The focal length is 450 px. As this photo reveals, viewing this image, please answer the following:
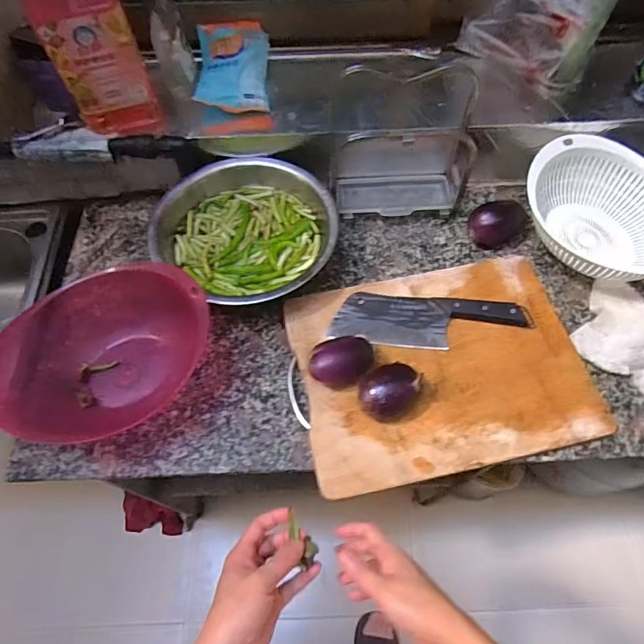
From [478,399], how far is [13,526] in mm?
1331

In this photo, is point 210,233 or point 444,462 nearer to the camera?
point 444,462

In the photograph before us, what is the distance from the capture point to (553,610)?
3.727ft

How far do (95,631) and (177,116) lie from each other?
1.52 metres

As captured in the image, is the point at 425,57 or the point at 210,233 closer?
the point at 210,233

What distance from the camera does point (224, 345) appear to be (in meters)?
0.67

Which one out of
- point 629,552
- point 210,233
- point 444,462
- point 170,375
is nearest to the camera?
point 444,462

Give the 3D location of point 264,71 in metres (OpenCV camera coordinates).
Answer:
(-0.092, -0.399, 0.720)

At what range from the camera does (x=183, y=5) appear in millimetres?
703

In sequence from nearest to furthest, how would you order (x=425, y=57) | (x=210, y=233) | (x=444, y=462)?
(x=444, y=462) → (x=210, y=233) → (x=425, y=57)

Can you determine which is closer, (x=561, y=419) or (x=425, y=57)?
(x=561, y=419)

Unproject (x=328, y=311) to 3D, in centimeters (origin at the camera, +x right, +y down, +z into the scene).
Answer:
(0.9, -1.5, 67.2)

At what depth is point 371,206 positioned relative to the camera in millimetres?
779

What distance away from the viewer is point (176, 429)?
24.21 inches

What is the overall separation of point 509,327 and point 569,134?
0.34 m

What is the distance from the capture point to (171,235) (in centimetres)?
71.5

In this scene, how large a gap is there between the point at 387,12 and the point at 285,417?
660 millimetres

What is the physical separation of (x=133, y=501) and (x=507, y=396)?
3.329ft

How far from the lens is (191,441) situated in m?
0.61

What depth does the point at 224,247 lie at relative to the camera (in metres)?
0.70

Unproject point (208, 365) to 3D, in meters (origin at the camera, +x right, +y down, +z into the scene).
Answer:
(-0.164, 0.064, 0.653)

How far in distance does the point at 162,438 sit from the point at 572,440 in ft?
1.77

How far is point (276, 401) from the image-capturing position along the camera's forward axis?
2.073ft
